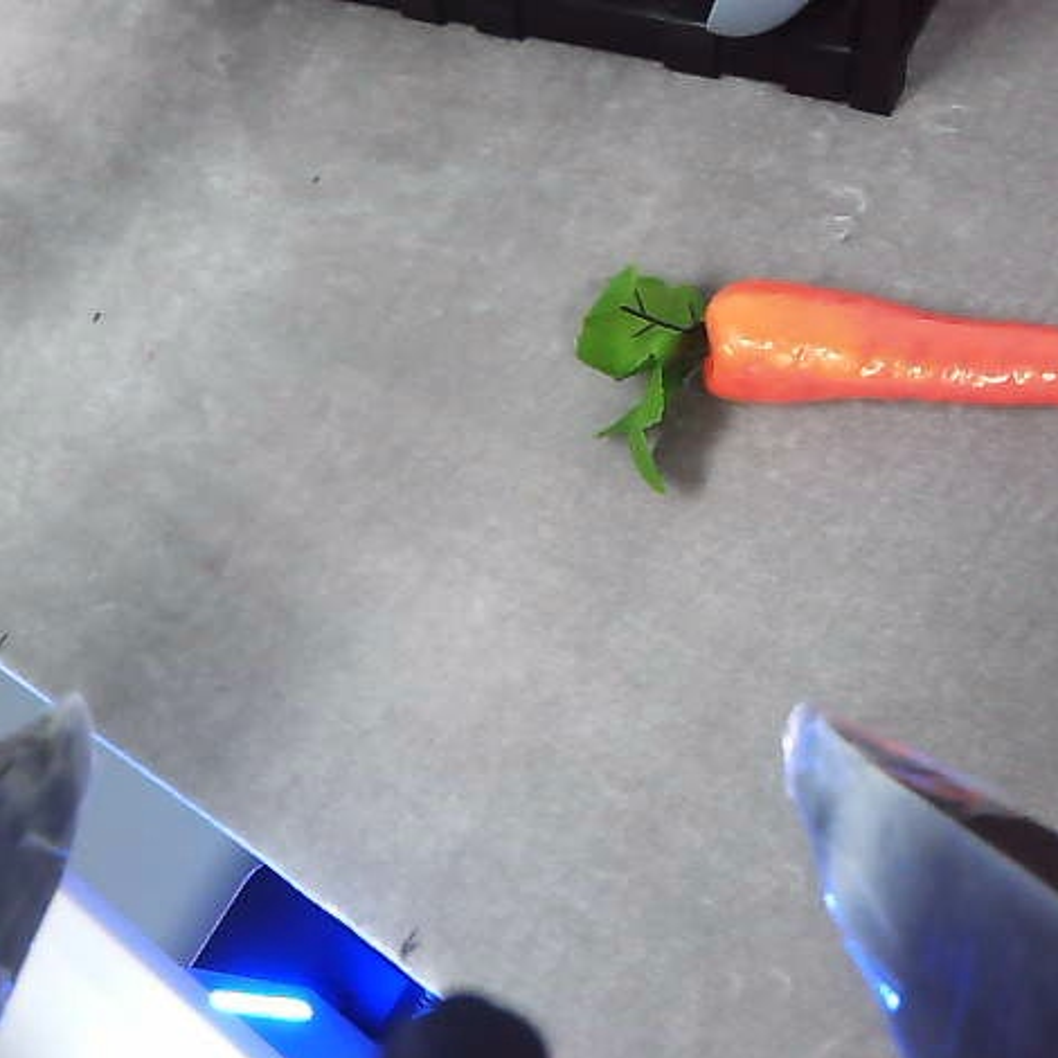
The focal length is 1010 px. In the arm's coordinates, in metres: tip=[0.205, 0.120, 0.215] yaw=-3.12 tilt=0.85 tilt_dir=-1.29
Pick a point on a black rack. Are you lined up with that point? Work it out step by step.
Black rack: at (843, 50)
Going straight down, the gripper lands at: (628, 900)
Error right in the picture ≈ 0.102 m
Error up in the picture ≈ 0.286 m
Picture right, in the arm's axes = (cos(yaw), sin(yaw)) = (cos(-3.12), sin(-3.12)) = (-1.000, -0.022)
Picture up, in the arm's axes = (-sin(yaw), cos(yaw)) = (0.022, -1.000)
Move = error right * picture right + error up * picture up = 0.102 * (-1.000, -0.022) + 0.286 * (0.022, -1.000) = (-0.096, -0.288) m
New position = tip + move = (0.205, 0.120) + (-0.096, -0.288) = (0.109, -0.168) m
Length of the move = sqrt((-0.096)^2 + (-0.288)^2) = 0.304 m
Lined up (within 0.02 m)? 0.304 >= 0.02, so no
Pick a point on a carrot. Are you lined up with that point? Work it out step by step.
Carrot: at (786, 343)
Going straight down, the gripper lands at: (628, 900)
Error right in the picture ≈ 0.067 m
Error up in the picture ≈ 0.162 m
Picture right, in the arm's axes = (cos(yaw), sin(yaw)) = (cos(-3.12), sin(-3.12)) = (-1.000, -0.022)
Picture up, in the arm's axes = (-sin(yaw), cos(yaw)) = (0.022, -1.000)
Move = error right * picture right + error up * picture up = 0.067 * (-1.000, -0.022) + 0.162 * (0.022, -1.000) = (-0.063, -0.163) m
New position = tip + move = (0.205, 0.120) + (-0.063, -0.163) = (0.142, -0.043) m
Length of the move = sqrt((-0.063)^2 + (-0.163)^2) = 0.175 m
Lined up (within 0.02 m)? 0.175 >= 0.02, so no
